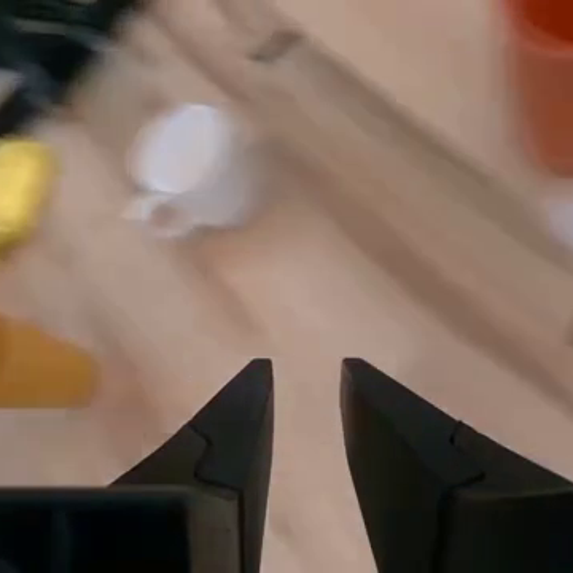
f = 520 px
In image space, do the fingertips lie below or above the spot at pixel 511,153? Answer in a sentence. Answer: In the camera image, the fingertips are below the spot at pixel 511,153.
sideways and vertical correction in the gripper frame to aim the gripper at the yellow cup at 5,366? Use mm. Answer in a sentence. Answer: It's 222 mm to the left and 149 mm down in the gripper's frame.
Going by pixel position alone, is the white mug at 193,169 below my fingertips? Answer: No.
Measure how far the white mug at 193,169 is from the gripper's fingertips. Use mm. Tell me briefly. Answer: 356 mm.
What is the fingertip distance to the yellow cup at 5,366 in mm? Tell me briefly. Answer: approx 381 mm
